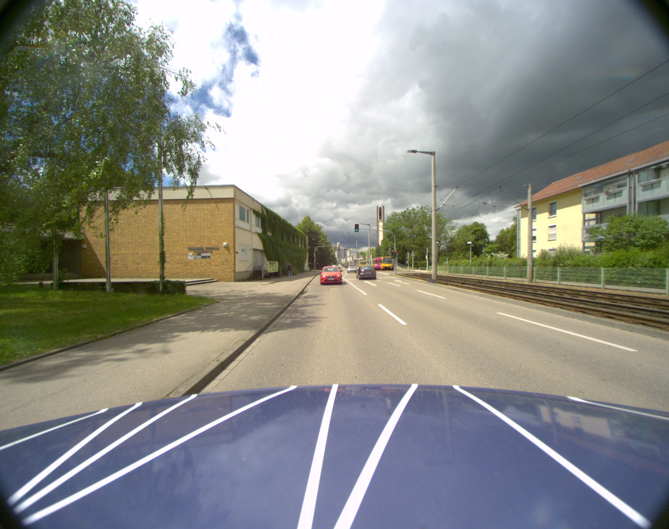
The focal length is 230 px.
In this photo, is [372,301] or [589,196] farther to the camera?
[589,196]

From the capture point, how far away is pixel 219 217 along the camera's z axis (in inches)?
786

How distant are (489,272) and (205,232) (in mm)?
25982

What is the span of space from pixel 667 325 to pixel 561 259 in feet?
44.6

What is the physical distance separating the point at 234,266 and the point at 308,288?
749cm

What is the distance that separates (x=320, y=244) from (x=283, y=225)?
79.8 ft

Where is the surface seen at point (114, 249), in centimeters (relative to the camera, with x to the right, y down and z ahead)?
(-1942, -156, 2059)

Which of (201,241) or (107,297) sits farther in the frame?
(201,241)

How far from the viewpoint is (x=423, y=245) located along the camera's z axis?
64.9 meters

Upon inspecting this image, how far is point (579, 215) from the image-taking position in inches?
933

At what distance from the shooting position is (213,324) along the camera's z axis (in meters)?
6.44

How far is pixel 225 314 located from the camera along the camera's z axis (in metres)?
7.54

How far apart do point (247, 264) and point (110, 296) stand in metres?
12.5

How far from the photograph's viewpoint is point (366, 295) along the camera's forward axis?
1217cm

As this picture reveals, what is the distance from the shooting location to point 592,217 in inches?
885

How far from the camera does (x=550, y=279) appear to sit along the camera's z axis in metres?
18.1

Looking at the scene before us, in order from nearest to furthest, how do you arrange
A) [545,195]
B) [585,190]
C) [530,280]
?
[530,280] < [585,190] < [545,195]

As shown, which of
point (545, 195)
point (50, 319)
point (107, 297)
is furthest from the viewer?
point (545, 195)

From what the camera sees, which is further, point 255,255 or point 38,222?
point 255,255

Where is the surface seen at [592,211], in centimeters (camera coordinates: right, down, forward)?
(2274, -488, 2084)

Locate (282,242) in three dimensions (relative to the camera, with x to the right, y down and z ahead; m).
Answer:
(-7.53, -3.43, 33.20)

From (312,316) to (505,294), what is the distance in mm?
10749

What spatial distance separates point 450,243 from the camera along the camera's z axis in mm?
72533
